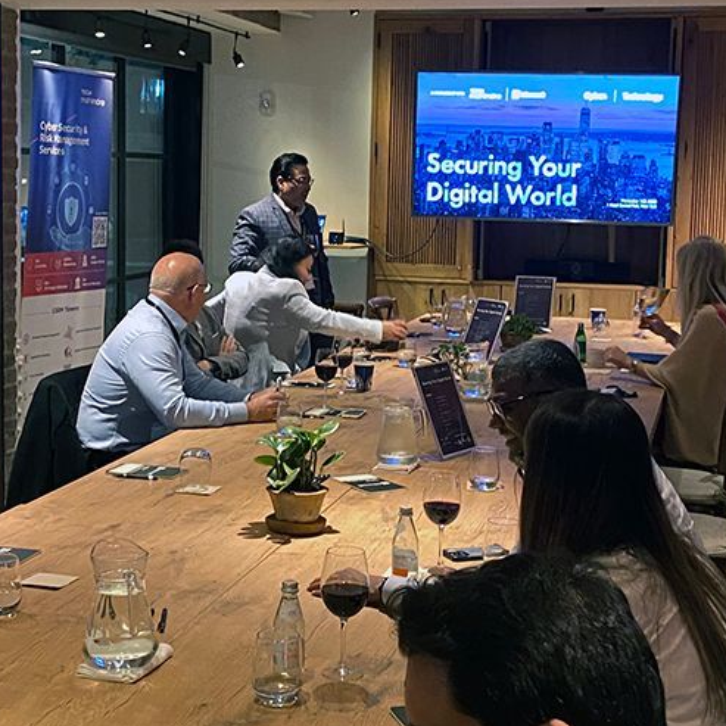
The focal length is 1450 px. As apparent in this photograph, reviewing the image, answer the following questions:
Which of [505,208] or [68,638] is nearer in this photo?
[68,638]

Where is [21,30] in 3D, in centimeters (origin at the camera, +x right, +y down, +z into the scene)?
(-186, -181, 781)

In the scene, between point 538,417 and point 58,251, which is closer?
point 538,417

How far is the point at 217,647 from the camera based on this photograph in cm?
261

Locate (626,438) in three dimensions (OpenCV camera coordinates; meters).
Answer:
(0.42, 0.12, 2.32)

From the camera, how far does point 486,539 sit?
3453 millimetres

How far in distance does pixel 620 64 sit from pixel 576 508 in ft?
28.9

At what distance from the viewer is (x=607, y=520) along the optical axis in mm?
2305

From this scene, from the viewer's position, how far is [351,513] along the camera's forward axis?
3698mm

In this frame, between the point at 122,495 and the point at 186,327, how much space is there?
1.53 m

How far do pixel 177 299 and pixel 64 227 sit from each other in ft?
8.31

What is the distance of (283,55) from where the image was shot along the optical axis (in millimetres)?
10994

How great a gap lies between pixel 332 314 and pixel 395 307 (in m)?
3.99

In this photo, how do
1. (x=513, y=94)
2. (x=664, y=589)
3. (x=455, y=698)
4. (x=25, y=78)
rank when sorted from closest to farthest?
(x=455, y=698)
(x=664, y=589)
(x=25, y=78)
(x=513, y=94)

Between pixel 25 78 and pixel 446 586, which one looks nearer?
pixel 446 586

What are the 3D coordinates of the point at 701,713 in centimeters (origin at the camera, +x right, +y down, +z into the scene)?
(53, 55, 228)

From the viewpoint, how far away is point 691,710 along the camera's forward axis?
2.27 meters

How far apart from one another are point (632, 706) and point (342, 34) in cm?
1003

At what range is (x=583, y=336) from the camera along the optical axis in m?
7.31

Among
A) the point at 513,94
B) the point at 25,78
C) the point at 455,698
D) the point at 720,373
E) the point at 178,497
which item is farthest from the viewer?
the point at 513,94

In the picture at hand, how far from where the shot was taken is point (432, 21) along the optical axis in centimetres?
1078

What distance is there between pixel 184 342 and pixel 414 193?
18.5 feet

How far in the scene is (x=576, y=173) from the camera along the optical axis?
10602 mm
